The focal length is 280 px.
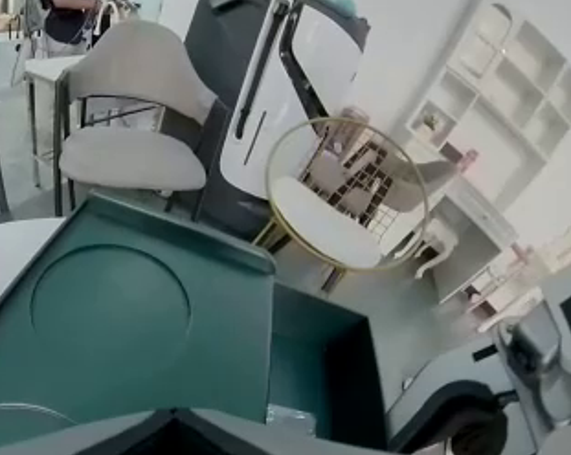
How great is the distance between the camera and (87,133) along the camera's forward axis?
2.339 feet

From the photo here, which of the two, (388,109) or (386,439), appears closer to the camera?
(386,439)

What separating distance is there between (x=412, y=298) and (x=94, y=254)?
230.4 centimetres

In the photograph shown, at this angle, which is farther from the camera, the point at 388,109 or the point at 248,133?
the point at 388,109

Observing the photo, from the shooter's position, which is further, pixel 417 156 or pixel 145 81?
pixel 417 156

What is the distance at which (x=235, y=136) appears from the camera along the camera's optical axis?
1139 mm

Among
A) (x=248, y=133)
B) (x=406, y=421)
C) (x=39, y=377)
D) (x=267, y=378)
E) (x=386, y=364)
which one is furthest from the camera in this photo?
(x=386, y=364)

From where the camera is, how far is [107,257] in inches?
5.27

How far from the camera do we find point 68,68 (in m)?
0.575

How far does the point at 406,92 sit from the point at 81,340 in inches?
91.62

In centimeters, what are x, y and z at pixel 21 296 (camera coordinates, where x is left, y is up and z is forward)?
(12.1, -3.0, 8.7)

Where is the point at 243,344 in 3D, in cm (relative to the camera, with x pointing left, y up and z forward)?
(2.0, -6.3, 14.3)

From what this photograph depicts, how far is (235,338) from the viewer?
0.470 ft

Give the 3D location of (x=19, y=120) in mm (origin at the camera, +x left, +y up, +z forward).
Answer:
(2093, 1049, 1582)

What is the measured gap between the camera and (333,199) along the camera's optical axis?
1.134 m

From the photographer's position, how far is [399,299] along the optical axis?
200.2 cm

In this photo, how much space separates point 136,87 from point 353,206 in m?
0.912

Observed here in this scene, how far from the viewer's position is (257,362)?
13.9 centimetres

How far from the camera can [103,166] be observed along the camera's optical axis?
642 millimetres

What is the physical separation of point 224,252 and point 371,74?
2.196 metres

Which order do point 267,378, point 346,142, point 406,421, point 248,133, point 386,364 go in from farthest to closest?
point 346,142 → point 386,364 → point 248,133 → point 406,421 → point 267,378

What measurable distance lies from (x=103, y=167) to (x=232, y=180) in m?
0.631

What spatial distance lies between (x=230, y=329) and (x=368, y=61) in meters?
2.263
